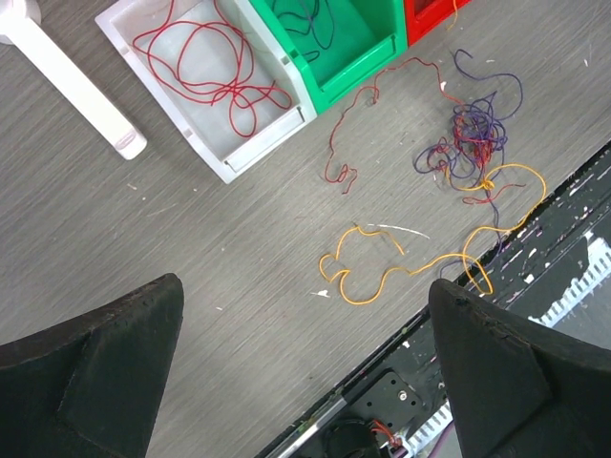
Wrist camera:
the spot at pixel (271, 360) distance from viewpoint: 49.4cm.
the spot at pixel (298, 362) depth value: 49.8cm.
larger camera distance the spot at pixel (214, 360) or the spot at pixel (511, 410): The spot at pixel (214, 360).
